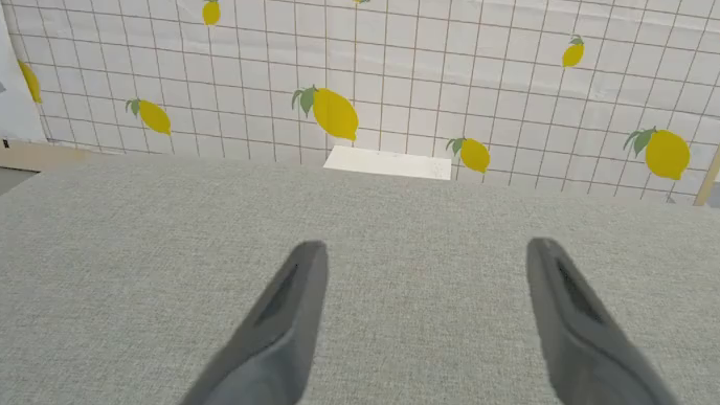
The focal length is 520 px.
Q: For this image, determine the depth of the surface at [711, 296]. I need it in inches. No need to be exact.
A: 11 inches from the camera.
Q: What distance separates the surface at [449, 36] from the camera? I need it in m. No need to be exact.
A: 0.82 meters, roughly.
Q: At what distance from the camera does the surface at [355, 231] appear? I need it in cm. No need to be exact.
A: 34 centimeters.
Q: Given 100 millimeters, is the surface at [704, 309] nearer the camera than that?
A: nope
